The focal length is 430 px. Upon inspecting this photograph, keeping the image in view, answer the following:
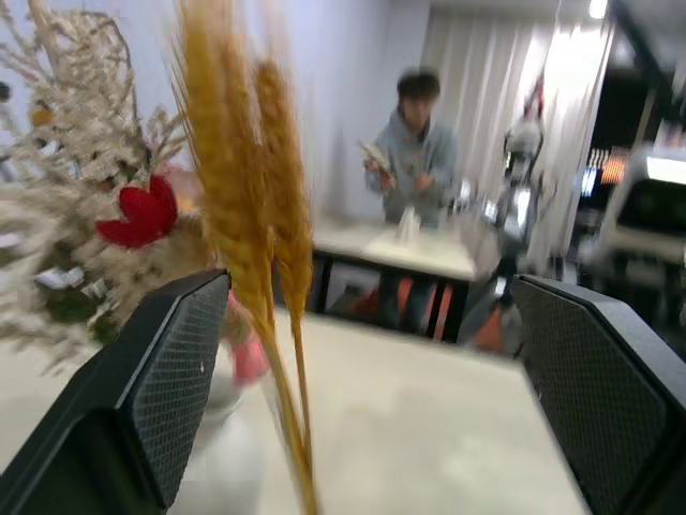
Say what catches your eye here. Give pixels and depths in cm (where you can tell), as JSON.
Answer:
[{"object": "person", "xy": [413, 162]}, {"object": "wheat stalks", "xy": [240, 214], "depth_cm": 13.0}]

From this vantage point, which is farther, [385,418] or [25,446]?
[385,418]

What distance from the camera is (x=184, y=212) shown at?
0.549ft

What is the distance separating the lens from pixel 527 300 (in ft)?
0.318

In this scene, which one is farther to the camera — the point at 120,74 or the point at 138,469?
the point at 120,74

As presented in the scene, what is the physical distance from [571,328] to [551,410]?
1.8 centimetres

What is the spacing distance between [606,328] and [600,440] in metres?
0.018

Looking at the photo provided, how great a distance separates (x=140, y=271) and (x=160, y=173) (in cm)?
4.2

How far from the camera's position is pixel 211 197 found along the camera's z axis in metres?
0.132

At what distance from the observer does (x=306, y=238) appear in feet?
0.522

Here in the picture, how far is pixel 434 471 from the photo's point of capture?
0.410 metres

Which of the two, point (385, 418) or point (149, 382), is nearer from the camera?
point (149, 382)

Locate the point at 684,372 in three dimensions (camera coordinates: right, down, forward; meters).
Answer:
(0.051, 0.017, 0.062)

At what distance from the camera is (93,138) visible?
0.483ft

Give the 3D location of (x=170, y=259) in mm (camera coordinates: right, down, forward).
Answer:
(-71, 0, 173)

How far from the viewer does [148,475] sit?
63mm

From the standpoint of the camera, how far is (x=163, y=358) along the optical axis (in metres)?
0.065
